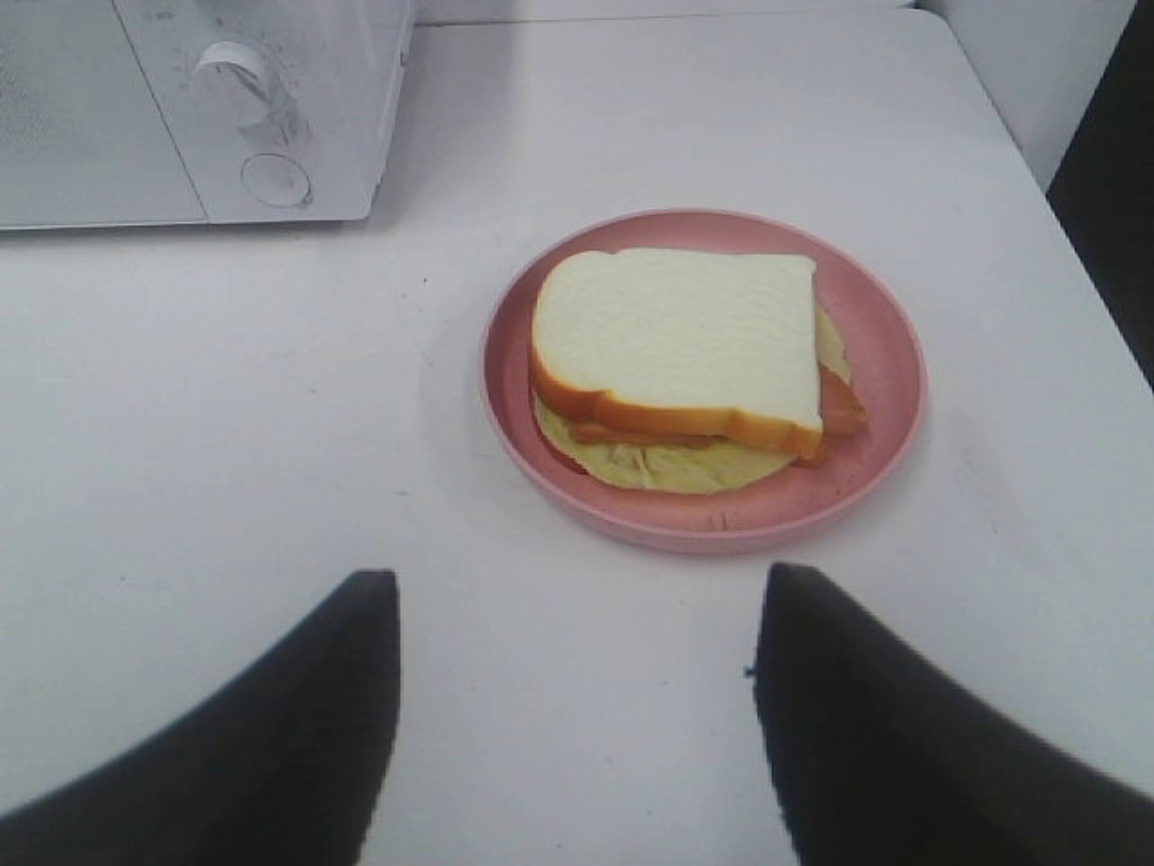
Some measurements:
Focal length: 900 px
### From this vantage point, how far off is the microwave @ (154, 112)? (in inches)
18.3 in

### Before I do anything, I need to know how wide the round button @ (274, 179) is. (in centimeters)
3.6 cm

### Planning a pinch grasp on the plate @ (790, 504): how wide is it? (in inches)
8.2 in

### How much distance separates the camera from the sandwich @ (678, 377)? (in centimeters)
39.4 cm

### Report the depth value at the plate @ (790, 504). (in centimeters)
40.7 cm

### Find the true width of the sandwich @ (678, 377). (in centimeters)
15.4 cm

